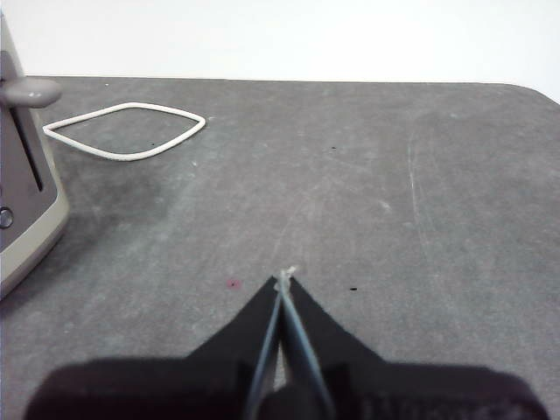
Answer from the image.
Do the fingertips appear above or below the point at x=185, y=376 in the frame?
above
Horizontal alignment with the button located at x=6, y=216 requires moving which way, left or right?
left
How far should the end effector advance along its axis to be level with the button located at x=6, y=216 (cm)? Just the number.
12.3
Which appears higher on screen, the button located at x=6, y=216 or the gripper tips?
the button located at x=6, y=216
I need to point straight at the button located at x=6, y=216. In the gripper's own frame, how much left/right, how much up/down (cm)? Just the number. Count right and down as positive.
-18.2, 2.5
